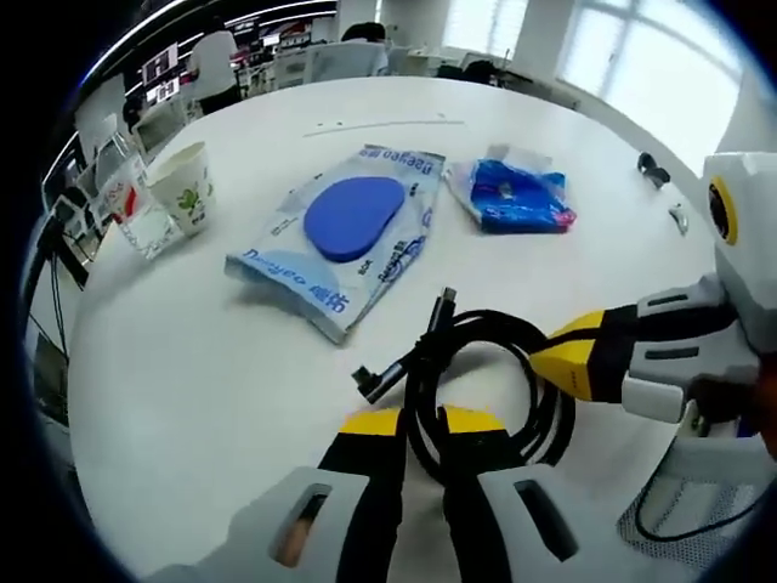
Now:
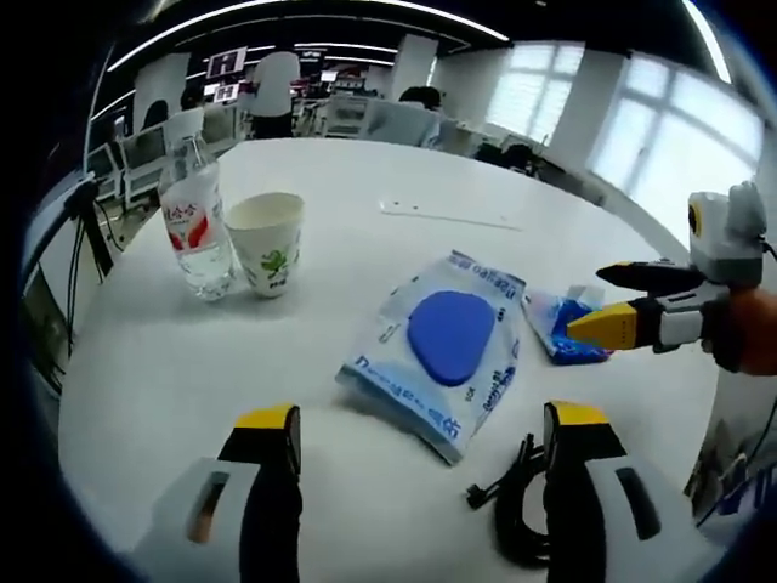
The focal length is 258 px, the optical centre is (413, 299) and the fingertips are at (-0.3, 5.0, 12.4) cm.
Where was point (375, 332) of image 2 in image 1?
[269, 227]
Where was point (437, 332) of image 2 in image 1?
[334, 215]
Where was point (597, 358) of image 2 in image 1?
[548, 228]
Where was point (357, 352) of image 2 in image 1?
[249, 247]
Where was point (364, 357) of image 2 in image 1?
[255, 249]
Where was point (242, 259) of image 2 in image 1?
[166, 209]
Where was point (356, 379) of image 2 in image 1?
[241, 268]
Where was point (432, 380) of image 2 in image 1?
[323, 259]
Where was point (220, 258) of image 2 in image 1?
[151, 215]
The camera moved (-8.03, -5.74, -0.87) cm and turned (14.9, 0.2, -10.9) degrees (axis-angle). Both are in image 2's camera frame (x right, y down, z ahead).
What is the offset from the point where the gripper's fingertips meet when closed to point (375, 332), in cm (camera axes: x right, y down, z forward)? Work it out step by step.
Match in image 1: (269, 227)
Lens distortion: too large to triangulate
Depth by eye ≈ 20.1 cm
Right of the camera = (x − centre x) × depth ÷ focal length = (375 − 413) × 20.1 ÷ 258 = -3.0 cm
Down from the camera = (y − centre y) × depth ÷ focal length = (332 − 299) × 20.1 ÷ 258 = 2.6 cm
From the fingertips = (right, down, depth) − fingertips = (-3.0, 2.6, 20.1) − (-0.3, 5.0, 12.4) = (-2.7, -2.4, 7.7) cm
Between the fingers? no
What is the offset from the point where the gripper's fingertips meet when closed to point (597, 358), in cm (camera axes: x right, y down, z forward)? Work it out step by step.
Match in image 1: (548, 228)
Lens distortion: too large to triangulate
Depth by eye ≈ 25.4 cm
Right of the camera ≈ 23.0 cm
Down from the camera ≈ 7.4 cm
From the fingertips = (right, down, depth) − fingertips = (23.0, 7.4, 25.4) − (-0.3, 5.0, 12.4) = (23.3, 2.4, 13.0) cm
Between the fingers? no
